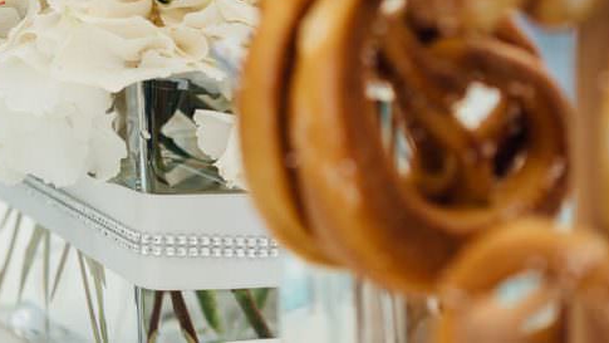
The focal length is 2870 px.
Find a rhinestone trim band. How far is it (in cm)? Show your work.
Pixel: (157, 240)
Edges: (23, 181), (275, 258)
Size in pixels = √((275 − 23)² + (258 − 181)²) = 264 px
Real size ≈ 11.2 cm
Depth = focal length × real size / size in pixels = 2870 × 11.2 / 264 = 121.8 cm
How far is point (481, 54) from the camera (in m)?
1.083
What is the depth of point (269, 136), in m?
1.050
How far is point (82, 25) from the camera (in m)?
1.213
